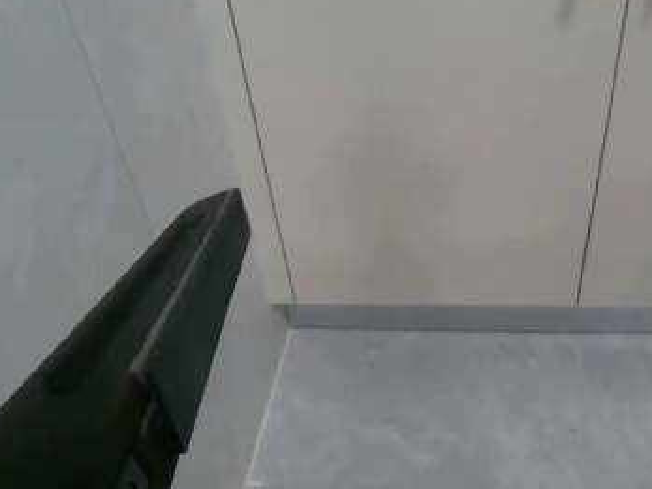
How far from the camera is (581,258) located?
30.19 inches

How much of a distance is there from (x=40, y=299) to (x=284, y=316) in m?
0.52

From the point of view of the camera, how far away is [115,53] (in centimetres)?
58.0

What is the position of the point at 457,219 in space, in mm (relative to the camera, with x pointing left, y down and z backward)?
(-167, -32, -758)

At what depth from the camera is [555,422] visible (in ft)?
2.68

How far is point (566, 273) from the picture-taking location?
2.581 feet

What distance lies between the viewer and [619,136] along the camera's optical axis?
649mm

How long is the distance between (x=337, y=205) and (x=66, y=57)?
0.35 meters

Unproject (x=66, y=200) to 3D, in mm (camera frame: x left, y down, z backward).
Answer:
(206, -36, -533)

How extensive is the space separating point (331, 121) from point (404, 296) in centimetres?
28.4

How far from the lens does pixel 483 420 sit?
2.747 ft

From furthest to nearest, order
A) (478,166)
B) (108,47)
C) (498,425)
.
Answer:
(498,425)
(478,166)
(108,47)

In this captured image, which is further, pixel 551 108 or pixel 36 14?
pixel 551 108

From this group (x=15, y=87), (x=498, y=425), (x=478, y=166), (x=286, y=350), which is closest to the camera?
(x=15, y=87)

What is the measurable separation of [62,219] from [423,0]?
0.38 metres

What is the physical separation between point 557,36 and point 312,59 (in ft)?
0.84

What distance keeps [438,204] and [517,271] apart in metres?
0.15

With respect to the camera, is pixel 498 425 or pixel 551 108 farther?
pixel 498 425

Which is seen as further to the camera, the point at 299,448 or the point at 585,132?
the point at 299,448

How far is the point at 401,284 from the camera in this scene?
845mm

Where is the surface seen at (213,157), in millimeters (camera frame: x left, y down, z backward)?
(127, -102, -738)

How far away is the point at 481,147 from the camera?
688 millimetres

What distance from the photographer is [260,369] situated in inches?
35.14
